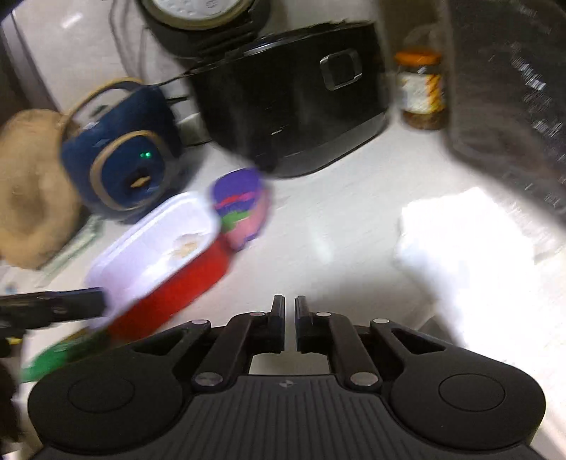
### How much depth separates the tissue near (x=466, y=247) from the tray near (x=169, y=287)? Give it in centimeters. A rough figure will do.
roughly 5 cm

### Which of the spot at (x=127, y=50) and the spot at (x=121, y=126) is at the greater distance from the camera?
the spot at (x=127, y=50)

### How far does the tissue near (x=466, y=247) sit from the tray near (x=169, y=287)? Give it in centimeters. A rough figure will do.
roughly 25 cm

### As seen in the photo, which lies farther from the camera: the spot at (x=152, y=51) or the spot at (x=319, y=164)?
the spot at (x=152, y=51)

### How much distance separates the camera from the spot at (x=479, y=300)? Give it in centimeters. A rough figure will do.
roughly 16 cm

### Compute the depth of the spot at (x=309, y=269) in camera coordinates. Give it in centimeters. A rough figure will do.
roughly 23 cm

